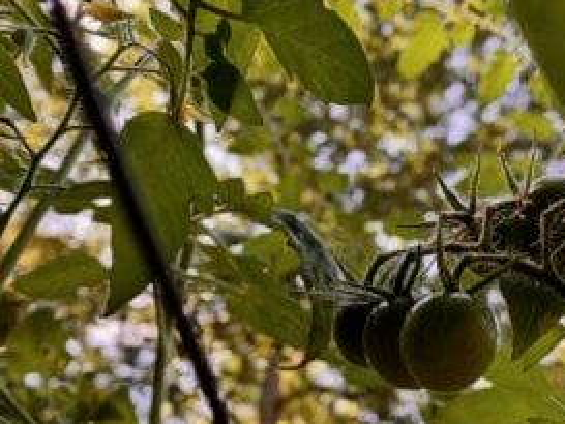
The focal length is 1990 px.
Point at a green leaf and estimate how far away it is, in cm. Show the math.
Position in the image: (160, 195)
Opposite edges: (114, 311), (176, 125)
Size in pixels = √((176 − 114)² + (311 − 125)²) = 196 px
Physical size ≈ 5.8 cm
Distance from the camera = focal length × physical size ÷ size in pixels = 1990 × 5.8 ÷ 196 = 58.9 cm
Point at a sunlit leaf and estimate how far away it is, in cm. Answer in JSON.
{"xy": [307, 38], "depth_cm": 58.5}
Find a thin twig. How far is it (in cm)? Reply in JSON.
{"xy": [154, 414], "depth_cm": 83.9}
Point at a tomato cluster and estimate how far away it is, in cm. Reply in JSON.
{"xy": [491, 249], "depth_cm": 59.6}
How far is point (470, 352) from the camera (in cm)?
59.1
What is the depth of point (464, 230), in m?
0.629
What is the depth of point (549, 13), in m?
0.365
